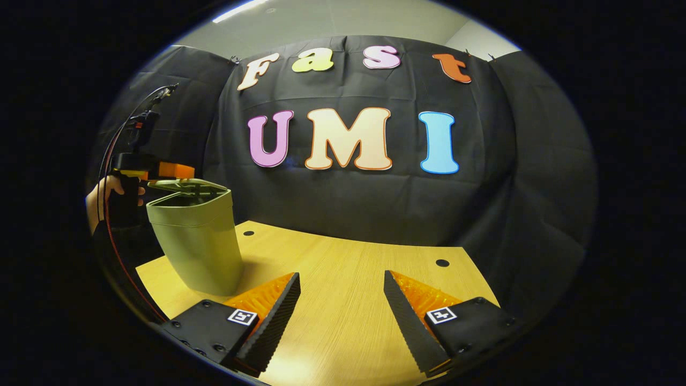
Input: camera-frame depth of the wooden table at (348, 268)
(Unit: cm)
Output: 48.9
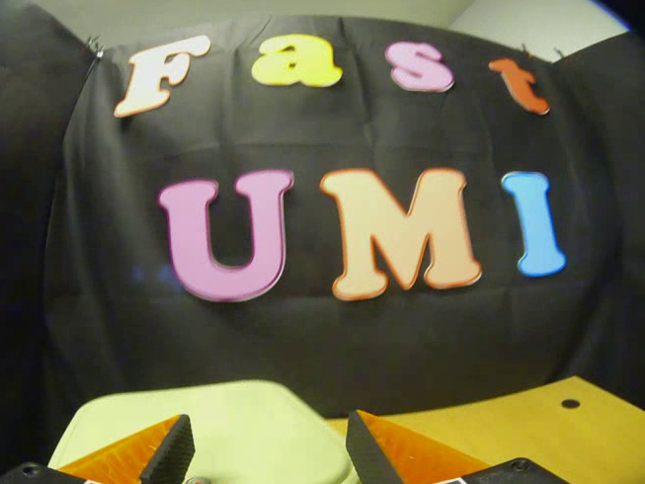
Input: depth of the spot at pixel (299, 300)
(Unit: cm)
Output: 63.4
